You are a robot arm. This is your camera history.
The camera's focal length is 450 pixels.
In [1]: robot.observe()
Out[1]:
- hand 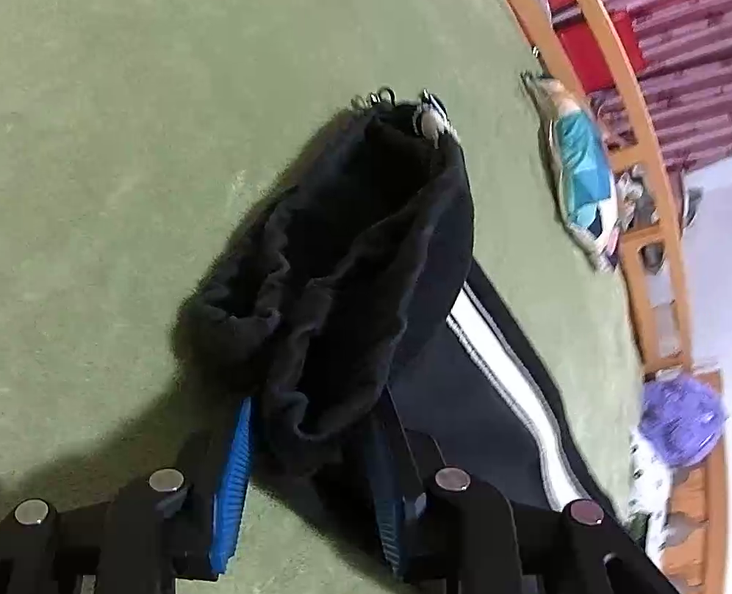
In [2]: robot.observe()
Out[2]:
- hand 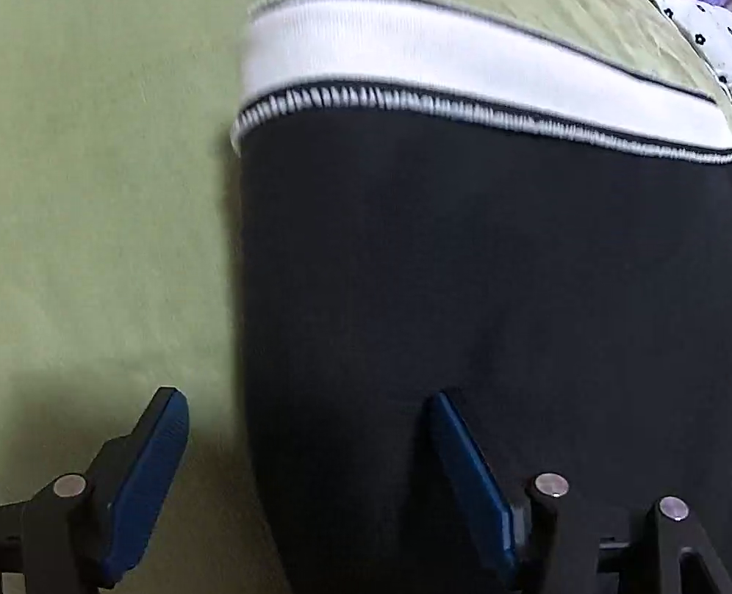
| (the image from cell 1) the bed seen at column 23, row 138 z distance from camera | 8.7 cm |
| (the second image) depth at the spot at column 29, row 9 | 16.0 cm |
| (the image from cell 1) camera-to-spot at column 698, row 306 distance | 184.4 cm |
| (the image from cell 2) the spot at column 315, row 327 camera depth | 11.2 cm |
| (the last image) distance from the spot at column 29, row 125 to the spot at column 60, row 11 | 8.8 cm |
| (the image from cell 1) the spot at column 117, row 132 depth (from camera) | 11.2 cm |
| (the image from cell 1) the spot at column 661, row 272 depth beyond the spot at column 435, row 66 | 171.1 cm |
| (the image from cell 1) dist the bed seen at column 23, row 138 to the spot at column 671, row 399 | 189.9 cm |
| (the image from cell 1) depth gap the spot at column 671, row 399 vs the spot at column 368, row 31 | 114.8 cm |
